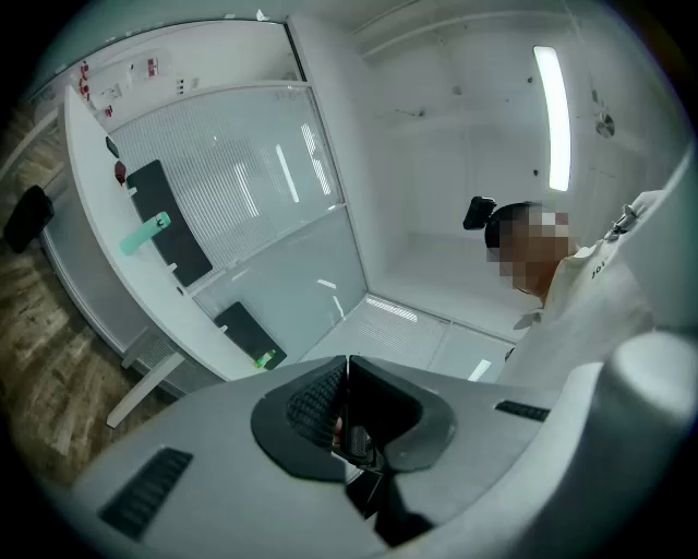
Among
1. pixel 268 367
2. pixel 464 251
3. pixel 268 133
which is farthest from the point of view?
pixel 464 251

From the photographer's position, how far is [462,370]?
4.069ft

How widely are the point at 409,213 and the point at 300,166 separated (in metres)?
2.054

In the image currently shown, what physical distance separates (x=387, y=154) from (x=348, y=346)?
2590 mm

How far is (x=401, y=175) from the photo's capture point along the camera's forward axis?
226.6 centimetres

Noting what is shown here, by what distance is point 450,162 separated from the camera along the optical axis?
1.766 meters

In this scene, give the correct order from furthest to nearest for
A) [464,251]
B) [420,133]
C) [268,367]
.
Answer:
[464,251] → [420,133] → [268,367]

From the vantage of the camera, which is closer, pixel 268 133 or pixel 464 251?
pixel 268 133

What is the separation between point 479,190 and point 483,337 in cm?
191.4

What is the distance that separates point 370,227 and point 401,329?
1318 mm

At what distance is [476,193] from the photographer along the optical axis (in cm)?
181.7

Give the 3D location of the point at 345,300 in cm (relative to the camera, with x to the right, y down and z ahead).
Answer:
(-3.8, 29.8, 208.3)

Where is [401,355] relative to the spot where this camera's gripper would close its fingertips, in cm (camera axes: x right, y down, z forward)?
(53.8, 74.0, 142.9)

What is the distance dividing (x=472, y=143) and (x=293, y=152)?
2153 mm

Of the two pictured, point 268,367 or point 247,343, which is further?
point 268,367

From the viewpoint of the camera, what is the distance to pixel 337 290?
194.2 cm

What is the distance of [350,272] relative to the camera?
6.686 feet

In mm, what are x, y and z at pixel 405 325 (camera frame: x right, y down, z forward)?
(662, 564, 1816)

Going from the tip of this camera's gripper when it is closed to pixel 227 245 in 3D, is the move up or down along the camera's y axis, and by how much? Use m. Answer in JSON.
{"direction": "up", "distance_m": 0.285}

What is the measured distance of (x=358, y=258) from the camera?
208.2 cm

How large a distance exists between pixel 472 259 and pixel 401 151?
6.641ft

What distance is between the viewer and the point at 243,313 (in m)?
1.172

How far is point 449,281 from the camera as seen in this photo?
2.113 metres

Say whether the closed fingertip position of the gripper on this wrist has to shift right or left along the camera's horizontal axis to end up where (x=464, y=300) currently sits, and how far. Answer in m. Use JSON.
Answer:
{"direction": "right", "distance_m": 1.431}

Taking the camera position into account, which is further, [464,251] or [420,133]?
[464,251]

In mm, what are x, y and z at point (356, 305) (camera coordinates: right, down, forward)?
(111, 387, 2268)

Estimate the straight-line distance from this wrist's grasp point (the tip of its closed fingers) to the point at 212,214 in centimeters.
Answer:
129.8
